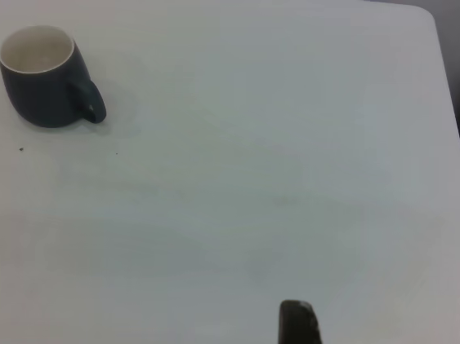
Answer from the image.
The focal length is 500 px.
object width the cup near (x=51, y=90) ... 9.4 cm
